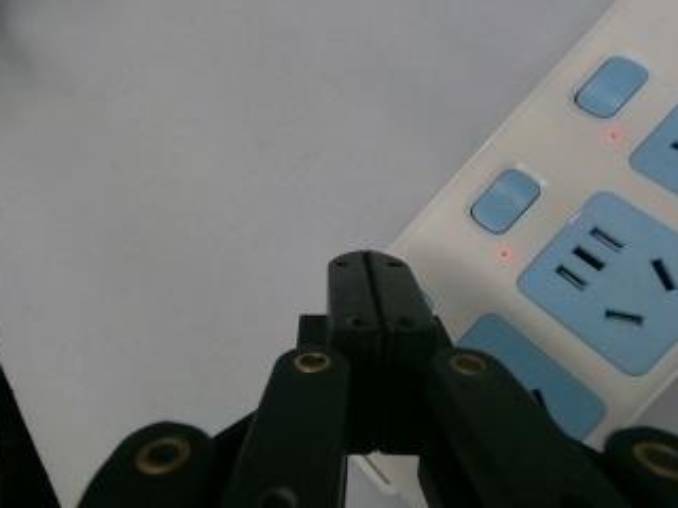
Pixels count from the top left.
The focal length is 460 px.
Relative to the camera, the point at (532, 339) sits at a depth of eleven centimetres.
Relative to the camera, the point at (189, 225) sits at a depth of nineteen centimetres.
Relative to the camera, the point at (575, 58) sits at a depth of thirteen centimetres.
Relative to the camera, the point at (278, 367) sits at a depth of seven centimetres.
Relative to the camera, the point at (522, 335) sits at a depth of eleven centimetres.
